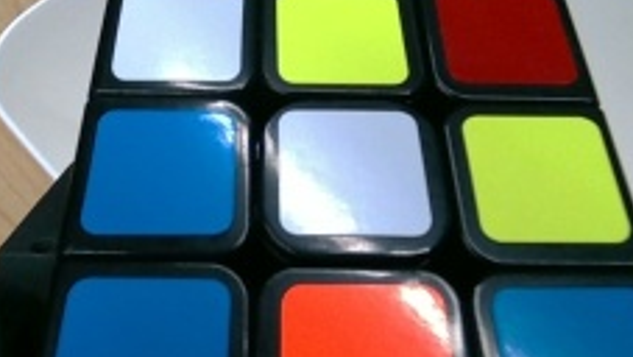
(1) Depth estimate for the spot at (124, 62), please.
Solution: 6.3 cm
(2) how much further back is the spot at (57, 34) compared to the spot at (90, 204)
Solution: 16.6 cm
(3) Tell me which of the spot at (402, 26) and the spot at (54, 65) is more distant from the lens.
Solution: The spot at (54, 65)
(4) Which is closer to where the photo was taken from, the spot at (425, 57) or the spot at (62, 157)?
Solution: The spot at (425, 57)
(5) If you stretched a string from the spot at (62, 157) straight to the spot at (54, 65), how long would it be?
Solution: 3.8 cm
